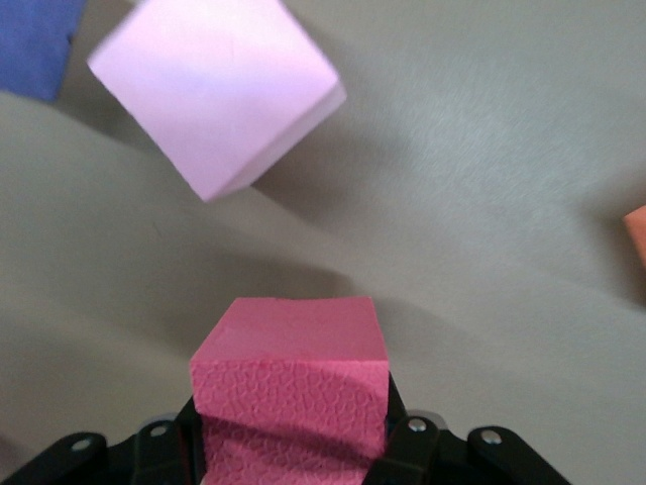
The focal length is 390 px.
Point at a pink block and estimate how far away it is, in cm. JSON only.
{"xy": [290, 373], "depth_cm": 11.2}
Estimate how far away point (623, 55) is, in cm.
16.6
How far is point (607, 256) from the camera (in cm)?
18.7
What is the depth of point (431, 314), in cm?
20.1
